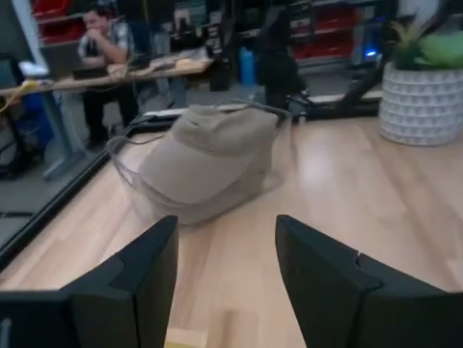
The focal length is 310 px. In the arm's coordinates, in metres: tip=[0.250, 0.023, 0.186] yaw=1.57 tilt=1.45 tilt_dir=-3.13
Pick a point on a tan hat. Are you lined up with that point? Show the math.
Tan hat: pixel (212, 155)
Spot straight below the gripper: below the picture
Offset right in the picture ≈ -0.007 m
Offset up in the picture ≈ 0.304 m
Picture right, in the arm's axes = (cos(yaw), sin(yaw)) = (cos(1.57), sin(1.57)) = (0.001, 1.000)
Picture up, in the arm's axes = (-sin(yaw), cos(yaw)) = (-1.000, 0.001)
Move = offset right · picture right + offset up · picture up = -0.007 · (0.001, 1.000) + 0.304 · (-1.000, 0.001) = (-0.304, -0.007) m
Target = tip + move = (0.250, 0.023) + (-0.304, -0.007) = (-0.054, 0.016) m
Distance to move = √((-0.304)² + (-0.007)²) = 0.304 m
Lined up (within 0.02 m)? 0.304 ≥ 0.02, so no
